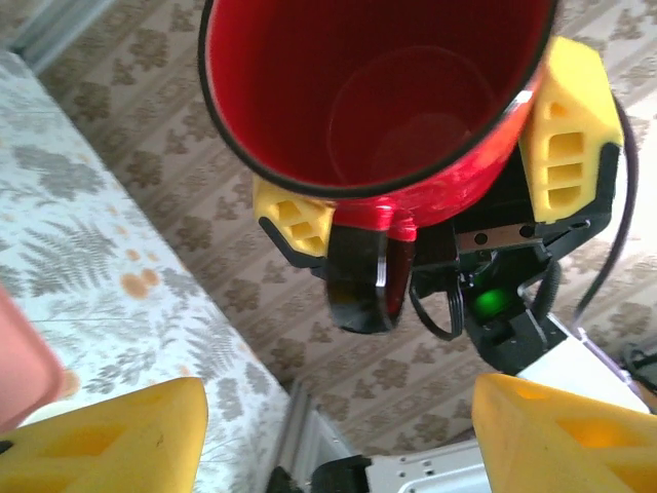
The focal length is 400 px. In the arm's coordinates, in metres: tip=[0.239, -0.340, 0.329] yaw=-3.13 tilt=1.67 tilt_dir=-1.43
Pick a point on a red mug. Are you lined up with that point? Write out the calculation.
Red mug: pixel (384, 108)
Going straight down, the gripper lands: below the picture
Offset right in the picture ~ -0.041 m
Offset up in the picture ~ 0.087 m
Picture right, in the arm's axes = (cos(yaw), sin(yaw)) = (cos(-3.13), sin(-3.13)) = (-1.000, -0.012)
Picture up, in the arm's axes = (-sin(yaw), cos(yaw)) = (0.012, -1.000)
Move = offset right * picture right + offset up * picture up = -0.041 * (-1.000, -0.012) + 0.087 * (0.012, -1.000) = (0.042, -0.087) m
Goal = tip + move = (0.239, -0.340) + (0.042, -0.087) = (0.281, -0.427) m
Length of the move = sqrt(0.042**2 + (-0.087)**2) = 0.097 m
Lined up (within 0.02 m)? 0.097 >= 0.02, so no
